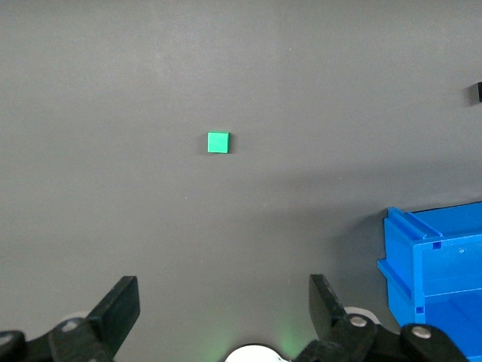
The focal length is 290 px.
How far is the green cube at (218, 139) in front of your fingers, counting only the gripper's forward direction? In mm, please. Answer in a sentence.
The green cube at (218, 139) lies ahead of the gripper tips, along the gripper axis, by 386mm.

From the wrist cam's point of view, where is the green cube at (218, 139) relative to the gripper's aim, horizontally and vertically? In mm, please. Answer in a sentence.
Aiming the tool tip at the green cube at (218, 139) without moving forward requires 36mm to the left and 112mm up.

